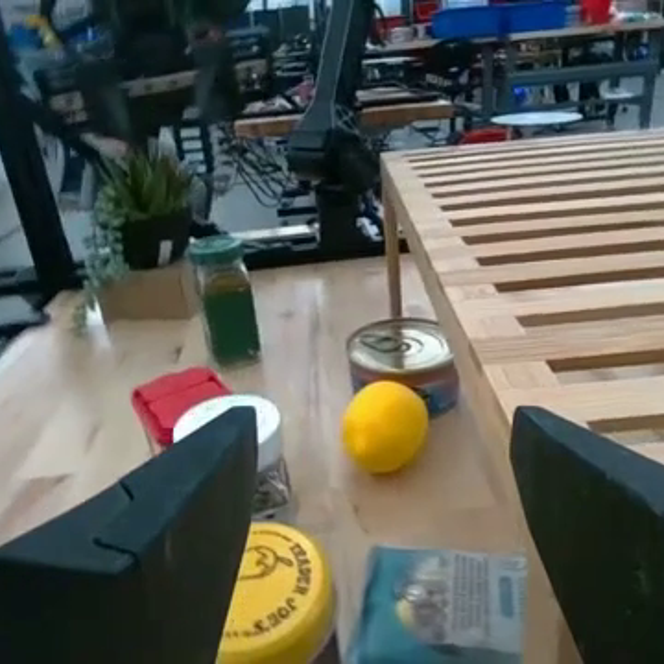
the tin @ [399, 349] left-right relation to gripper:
right
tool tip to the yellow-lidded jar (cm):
8.3
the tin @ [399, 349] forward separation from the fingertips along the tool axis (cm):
30.2
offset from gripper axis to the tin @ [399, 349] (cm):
3.6 to the right, 10.6 down
